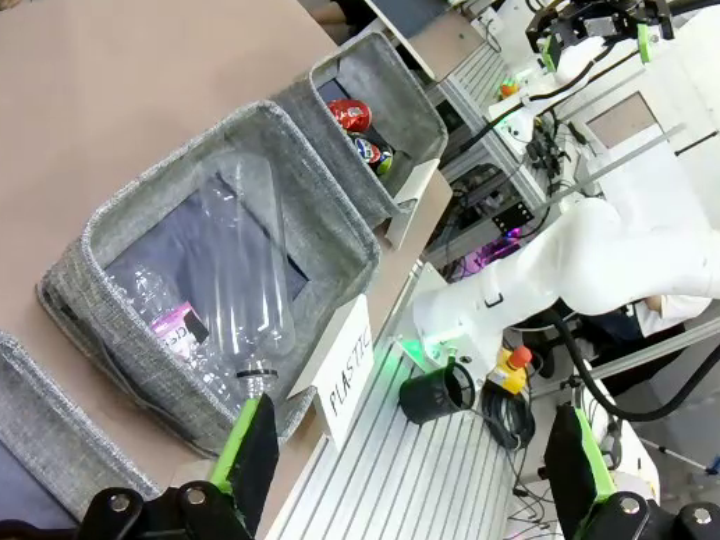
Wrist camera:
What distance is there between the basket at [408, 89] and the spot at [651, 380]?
It's about 105.1 inches.

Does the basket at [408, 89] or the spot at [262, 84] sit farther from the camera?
The basket at [408, 89] lies farther out.

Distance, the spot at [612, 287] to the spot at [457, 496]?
approx 17.3 inches

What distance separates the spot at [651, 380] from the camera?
Roughly 104.2 inches.

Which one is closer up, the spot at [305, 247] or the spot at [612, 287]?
I'd say the spot at [305, 247].

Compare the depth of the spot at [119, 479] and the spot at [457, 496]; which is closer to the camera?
That would be the spot at [119, 479].

